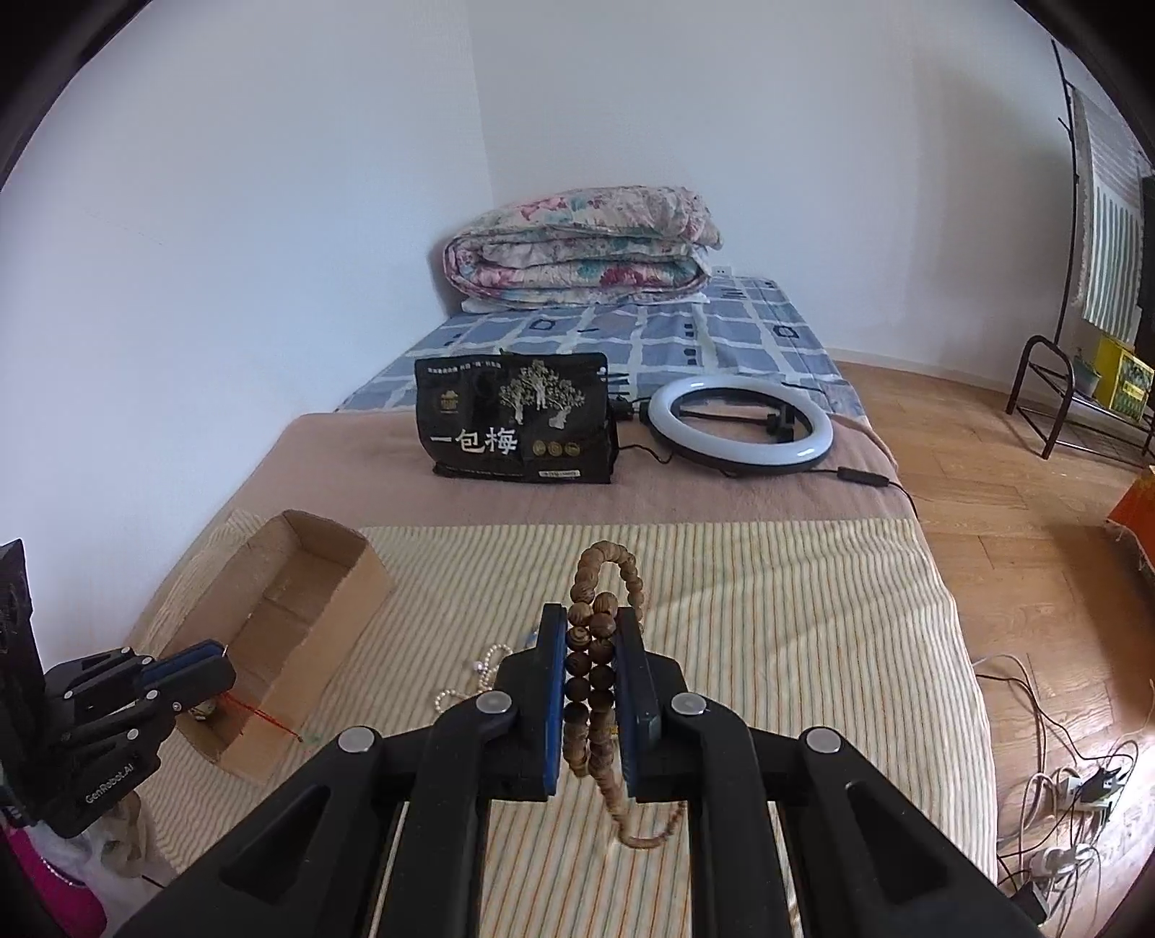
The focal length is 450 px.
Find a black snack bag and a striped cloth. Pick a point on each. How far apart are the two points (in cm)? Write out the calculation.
Black snack bag: at (515, 418), depth ≈ 49.7 cm
Striped cloth: at (795, 623), depth ≈ 33.4 cm
Offset across the image ≈ 32.3 cm
Depth offset = 49.7 - 33.4 = 16.3 cm
Total distance = sqrt(offset across the image^2 + depth offset^2) = sqrt(32.3^2 + 16.3^2) = 36.2 cm
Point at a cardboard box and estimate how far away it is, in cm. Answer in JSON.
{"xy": [290, 604], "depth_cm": 39.4}
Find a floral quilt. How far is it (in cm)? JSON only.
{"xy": [619, 242], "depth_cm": 100.7}
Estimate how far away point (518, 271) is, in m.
1.09
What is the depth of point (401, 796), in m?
0.06
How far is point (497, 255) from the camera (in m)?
1.07
